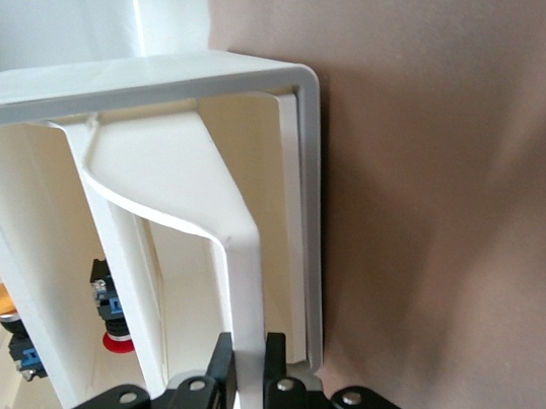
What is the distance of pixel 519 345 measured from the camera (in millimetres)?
143

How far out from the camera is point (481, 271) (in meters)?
0.156

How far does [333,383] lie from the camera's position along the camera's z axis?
13.66 inches

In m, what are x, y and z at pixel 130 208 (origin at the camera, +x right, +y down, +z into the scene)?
(-0.052, 0.002, 0.143)

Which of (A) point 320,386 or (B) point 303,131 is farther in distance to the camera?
(A) point 320,386

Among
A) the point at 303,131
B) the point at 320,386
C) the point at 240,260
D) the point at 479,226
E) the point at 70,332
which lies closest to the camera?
the point at 240,260

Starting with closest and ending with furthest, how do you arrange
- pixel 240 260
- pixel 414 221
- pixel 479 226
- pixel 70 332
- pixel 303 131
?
pixel 240 260 → pixel 479 226 → pixel 414 221 → pixel 303 131 → pixel 70 332

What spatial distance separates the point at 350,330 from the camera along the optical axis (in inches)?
11.47

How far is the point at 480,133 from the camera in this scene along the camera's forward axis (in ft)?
0.484

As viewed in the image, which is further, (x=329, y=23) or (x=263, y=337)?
(x=329, y=23)

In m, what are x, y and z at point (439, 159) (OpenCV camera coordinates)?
(0.073, -0.019, 0.171)

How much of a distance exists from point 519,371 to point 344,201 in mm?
149

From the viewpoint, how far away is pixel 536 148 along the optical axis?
0.414ft

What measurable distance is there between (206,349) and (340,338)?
0.139 meters

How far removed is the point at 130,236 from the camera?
28.9 cm

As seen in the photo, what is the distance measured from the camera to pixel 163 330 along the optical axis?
0.396 m

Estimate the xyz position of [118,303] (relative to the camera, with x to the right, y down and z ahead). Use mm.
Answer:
(-120, 77, 302)

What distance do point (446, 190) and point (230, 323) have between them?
10.7cm

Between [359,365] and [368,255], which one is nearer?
[368,255]

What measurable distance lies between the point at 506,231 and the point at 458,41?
7.5 cm

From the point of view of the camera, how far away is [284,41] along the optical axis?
1.098ft

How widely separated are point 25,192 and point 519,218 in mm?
307

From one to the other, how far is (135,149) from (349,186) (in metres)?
0.136
